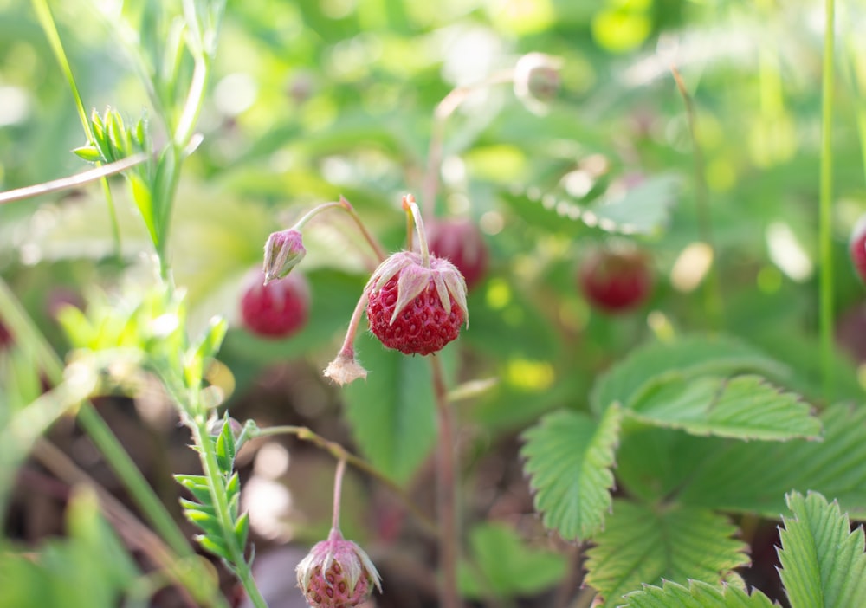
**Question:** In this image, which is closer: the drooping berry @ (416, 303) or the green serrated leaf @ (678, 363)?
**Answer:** The drooping berry.

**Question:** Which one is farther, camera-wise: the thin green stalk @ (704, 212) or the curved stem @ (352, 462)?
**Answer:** The thin green stalk.

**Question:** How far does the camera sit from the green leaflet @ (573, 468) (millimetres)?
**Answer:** 168 millimetres.

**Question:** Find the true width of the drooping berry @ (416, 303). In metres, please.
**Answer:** 0.013 metres.

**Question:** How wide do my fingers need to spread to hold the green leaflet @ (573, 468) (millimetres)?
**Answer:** 12 millimetres.

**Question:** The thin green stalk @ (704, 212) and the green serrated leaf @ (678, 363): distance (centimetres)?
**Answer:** 4.7 centimetres.

